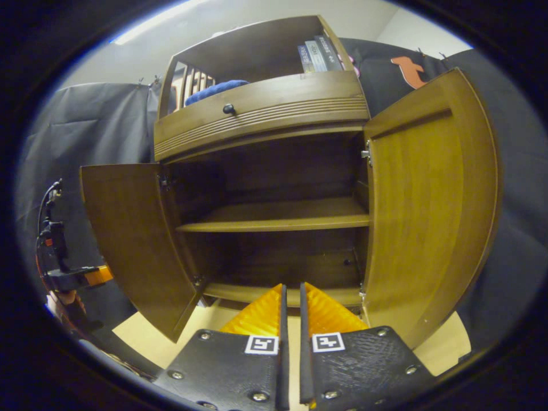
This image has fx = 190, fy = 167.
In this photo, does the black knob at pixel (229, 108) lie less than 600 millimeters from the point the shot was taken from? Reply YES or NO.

YES.

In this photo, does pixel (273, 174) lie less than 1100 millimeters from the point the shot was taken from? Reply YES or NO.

YES.

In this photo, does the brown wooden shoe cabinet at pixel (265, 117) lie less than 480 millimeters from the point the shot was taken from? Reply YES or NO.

YES.

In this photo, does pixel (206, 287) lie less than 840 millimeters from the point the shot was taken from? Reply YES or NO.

YES.

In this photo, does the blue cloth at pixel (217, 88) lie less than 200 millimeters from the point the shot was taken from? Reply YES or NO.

NO.

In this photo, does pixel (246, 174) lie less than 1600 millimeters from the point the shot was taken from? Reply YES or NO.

YES.

